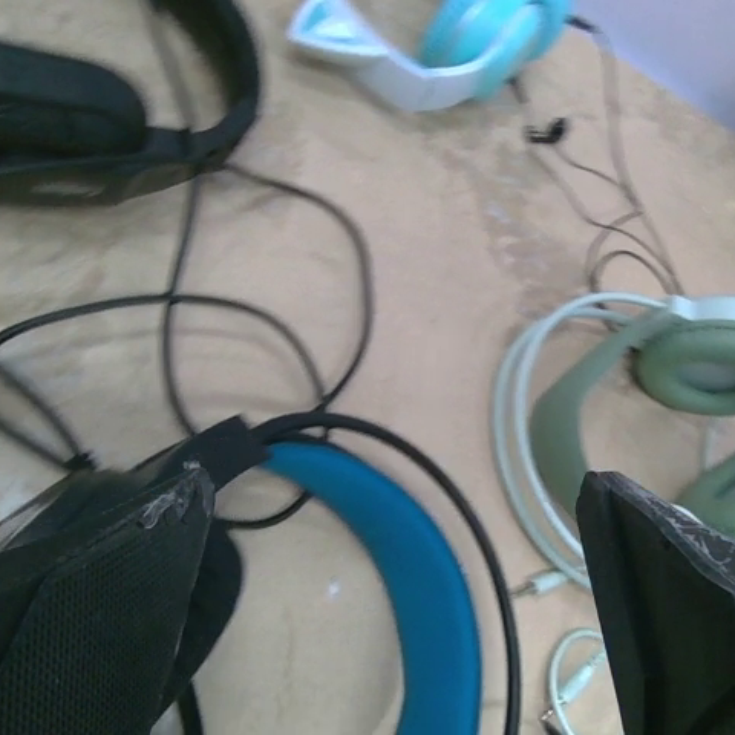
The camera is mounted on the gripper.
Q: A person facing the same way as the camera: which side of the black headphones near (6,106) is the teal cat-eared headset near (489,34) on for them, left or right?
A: right
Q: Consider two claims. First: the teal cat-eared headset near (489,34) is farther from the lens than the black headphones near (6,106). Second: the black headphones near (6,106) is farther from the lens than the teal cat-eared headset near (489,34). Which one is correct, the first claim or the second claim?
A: the first claim
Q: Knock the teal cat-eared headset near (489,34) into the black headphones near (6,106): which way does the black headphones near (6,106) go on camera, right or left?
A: left
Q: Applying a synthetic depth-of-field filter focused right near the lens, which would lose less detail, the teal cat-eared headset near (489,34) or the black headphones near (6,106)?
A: the black headphones
